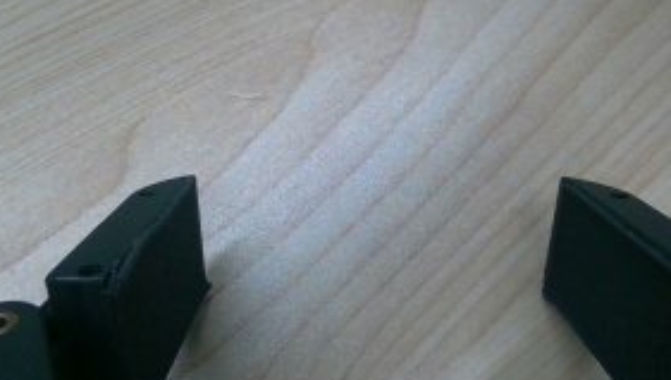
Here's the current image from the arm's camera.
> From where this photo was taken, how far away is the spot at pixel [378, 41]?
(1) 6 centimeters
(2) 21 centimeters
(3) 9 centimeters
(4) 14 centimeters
(4) 14 centimeters
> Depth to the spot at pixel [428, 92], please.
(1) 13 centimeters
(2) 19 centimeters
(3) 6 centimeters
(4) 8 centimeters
(1) 13 centimeters
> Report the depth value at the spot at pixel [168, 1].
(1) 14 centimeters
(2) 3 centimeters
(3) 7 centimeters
(1) 14 centimeters
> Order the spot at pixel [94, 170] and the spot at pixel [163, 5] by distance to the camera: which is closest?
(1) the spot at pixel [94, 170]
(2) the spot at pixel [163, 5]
(1) the spot at pixel [94, 170]
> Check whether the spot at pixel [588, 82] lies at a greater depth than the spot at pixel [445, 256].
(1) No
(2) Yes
(2) Yes
